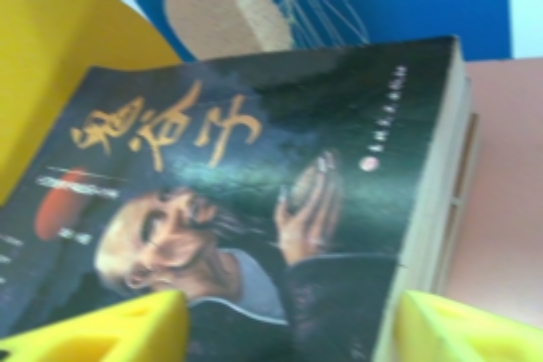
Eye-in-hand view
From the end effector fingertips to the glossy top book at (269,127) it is 8 centimetres.
